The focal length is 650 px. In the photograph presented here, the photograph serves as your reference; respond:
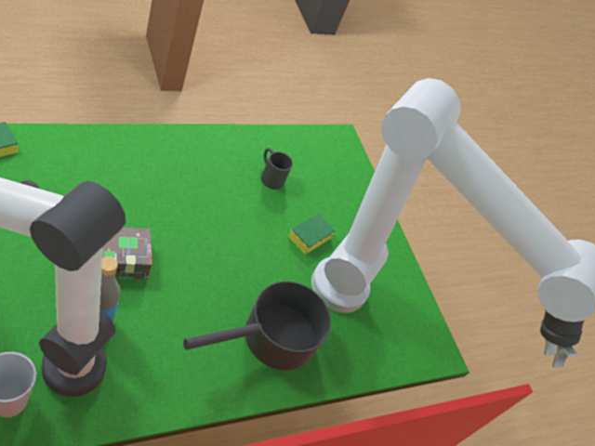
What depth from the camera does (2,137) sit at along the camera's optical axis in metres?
1.503

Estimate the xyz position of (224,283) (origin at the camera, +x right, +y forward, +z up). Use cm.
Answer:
(-16.7, 149.6, -13.9)

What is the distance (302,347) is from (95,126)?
765 millimetres

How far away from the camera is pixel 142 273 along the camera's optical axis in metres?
1.417

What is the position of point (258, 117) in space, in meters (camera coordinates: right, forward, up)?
(-0.169, 2.865, 0.462)

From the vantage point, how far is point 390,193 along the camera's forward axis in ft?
4.214

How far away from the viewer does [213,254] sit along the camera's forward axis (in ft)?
5.037

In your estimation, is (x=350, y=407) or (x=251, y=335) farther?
(x=350, y=407)

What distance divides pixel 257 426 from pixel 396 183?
3.535 feet

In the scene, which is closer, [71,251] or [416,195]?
[71,251]

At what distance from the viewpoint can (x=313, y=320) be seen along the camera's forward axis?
1.481 metres

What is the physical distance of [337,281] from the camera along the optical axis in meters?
1.486

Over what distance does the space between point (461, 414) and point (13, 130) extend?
3.985 feet

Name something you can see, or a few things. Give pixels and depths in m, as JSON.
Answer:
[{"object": "sponge", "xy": [311, 233], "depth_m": 1.623}, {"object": "cup", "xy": [7, 383], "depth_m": 1.205}, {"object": "pot", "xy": [283, 323], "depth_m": 1.476}, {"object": "mug", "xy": [271, 171], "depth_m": 1.675}]

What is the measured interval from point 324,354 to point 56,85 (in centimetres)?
174.8

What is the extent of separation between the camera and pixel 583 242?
4.177 feet

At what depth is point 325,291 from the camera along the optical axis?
1.529 m

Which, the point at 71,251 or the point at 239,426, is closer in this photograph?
the point at 71,251
